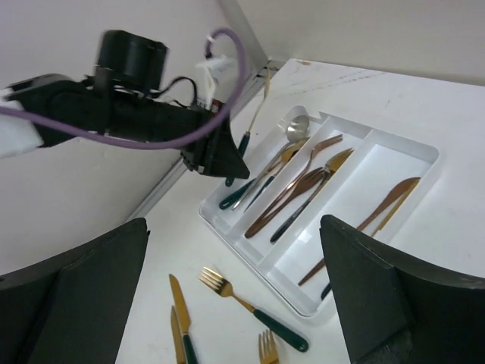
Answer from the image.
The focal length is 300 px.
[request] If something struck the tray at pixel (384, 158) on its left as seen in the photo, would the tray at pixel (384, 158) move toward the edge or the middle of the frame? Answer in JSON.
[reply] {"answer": "the edge"}
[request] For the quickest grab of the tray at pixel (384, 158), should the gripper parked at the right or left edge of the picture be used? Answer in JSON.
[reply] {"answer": "right"}
